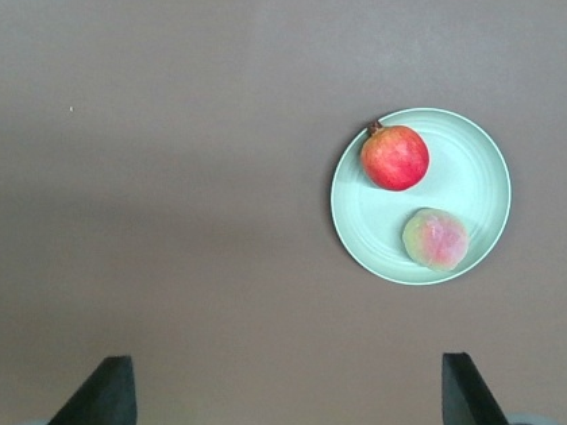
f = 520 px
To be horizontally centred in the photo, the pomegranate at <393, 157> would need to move left.
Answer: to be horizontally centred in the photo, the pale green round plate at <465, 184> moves left.
